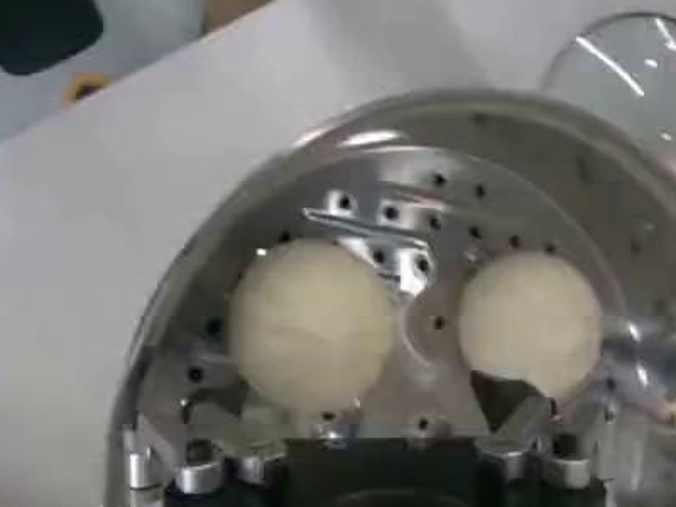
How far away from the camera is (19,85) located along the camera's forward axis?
83.3cm

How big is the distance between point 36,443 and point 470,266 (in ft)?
0.99

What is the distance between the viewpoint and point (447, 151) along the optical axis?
291 millimetres

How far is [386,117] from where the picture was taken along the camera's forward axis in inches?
8.44

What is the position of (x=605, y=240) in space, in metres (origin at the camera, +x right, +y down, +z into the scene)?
(0.147, -0.007, 0.300)

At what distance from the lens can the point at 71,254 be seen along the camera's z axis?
0.38m

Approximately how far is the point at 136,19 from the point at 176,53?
0.56m

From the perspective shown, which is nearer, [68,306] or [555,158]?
[555,158]

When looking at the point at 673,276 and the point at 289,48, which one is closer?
the point at 673,276

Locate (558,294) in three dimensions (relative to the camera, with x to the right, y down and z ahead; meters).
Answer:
(0.103, 0.019, 0.257)

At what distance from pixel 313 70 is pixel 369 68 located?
0.05 meters

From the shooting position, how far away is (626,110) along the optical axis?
52.7 centimetres

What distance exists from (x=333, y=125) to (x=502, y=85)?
1.113ft

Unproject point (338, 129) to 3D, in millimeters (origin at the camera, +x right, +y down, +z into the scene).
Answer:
(0, -45, 203)

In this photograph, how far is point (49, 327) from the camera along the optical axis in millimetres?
367

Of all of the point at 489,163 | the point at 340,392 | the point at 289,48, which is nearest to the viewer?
the point at 340,392

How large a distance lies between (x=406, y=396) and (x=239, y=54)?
28.5 cm

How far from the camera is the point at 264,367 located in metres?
0.23

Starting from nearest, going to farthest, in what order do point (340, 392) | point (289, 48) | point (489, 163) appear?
point (340, 392) < point (489, 163) < point (289, 48)

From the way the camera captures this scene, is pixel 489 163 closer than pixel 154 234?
Yes

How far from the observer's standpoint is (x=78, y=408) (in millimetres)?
369

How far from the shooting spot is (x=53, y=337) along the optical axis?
0.37 m

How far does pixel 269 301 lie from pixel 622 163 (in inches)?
6.61
